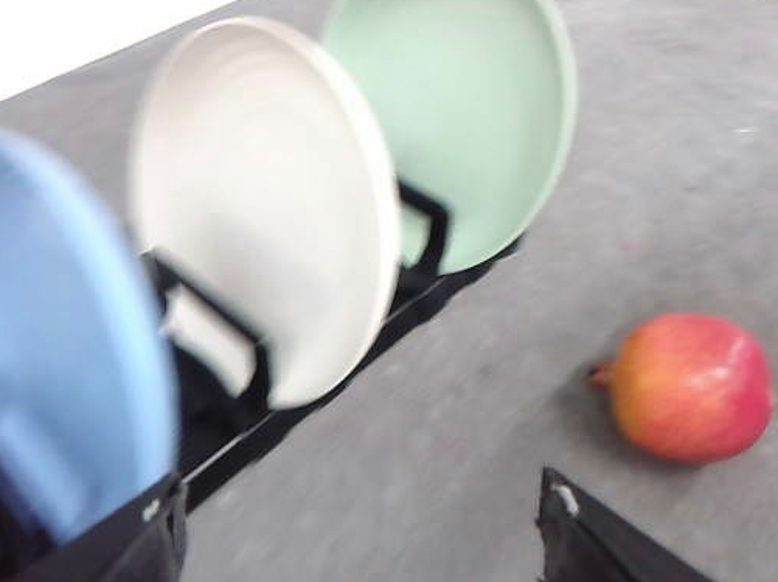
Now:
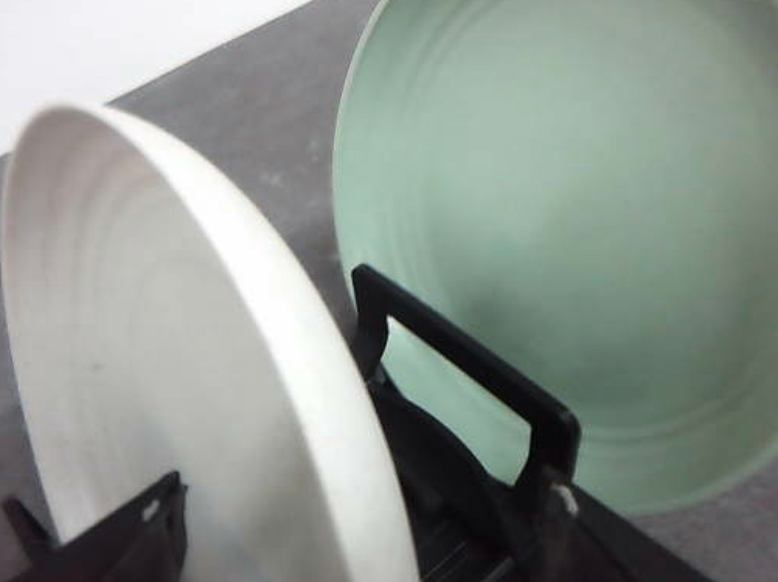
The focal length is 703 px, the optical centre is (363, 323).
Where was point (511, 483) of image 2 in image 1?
[416, 265]
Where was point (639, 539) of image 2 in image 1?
on the gripper
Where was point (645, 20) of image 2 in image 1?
[481, 13]
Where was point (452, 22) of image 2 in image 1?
[381, 10]
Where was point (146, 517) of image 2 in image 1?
on the gripper
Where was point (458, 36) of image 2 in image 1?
[385, 18]
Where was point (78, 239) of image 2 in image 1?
[187, 111]
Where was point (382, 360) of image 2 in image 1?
hidden
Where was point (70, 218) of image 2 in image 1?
[186, 97]
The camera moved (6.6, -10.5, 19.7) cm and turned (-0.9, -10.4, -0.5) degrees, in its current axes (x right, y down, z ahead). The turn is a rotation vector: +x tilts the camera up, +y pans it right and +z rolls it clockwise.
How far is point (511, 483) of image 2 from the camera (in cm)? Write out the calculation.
Same point in image 1: (416, 265)
Lens distortion: small
With the camera's turn undone = (416, 265) rotated by (0.9, 10.4, 0.5) degrees = (548, 253)
Disparity in y = 253 - 483 = -230 px
Pixels from centre = 253 - 323 = -70 px
Depth = (focal length × move down - pixels from centre × move ahead) / disparity = (703 × (-10.5) - (-70) × 19.7) / (-230) = (-7381.5 - (-1379)) / (-230) = -6002.5 / (-230) = 26.1 cm
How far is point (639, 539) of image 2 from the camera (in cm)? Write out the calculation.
Same point in image 1: it moves with the camera, so can't triangulate
Depth by eye ≈ 10.1 cm
